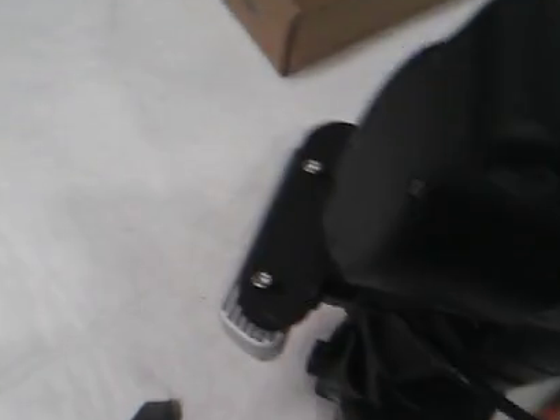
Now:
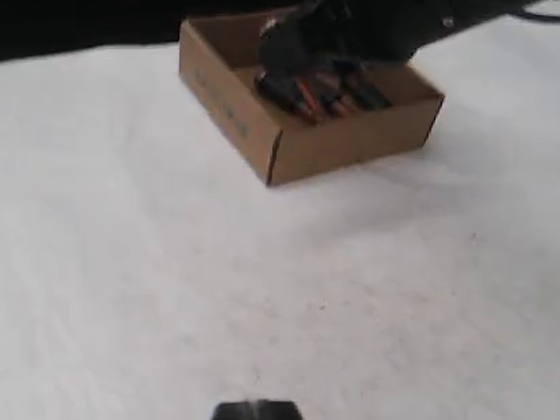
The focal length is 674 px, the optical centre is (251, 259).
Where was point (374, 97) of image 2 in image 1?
out of view
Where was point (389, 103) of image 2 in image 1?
out of view
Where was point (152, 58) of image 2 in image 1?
out of view
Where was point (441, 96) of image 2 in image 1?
out of view
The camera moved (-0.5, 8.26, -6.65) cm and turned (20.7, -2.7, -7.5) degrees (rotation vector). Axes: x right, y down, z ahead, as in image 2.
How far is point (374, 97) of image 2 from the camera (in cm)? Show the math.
Same point in image 1: out of view, so can't triangulate
Depth ≈ 55.8 cm
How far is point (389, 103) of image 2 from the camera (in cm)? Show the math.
Same point in image 1: out of view, so can't triangulate
Depth ≈ 55.5 cm
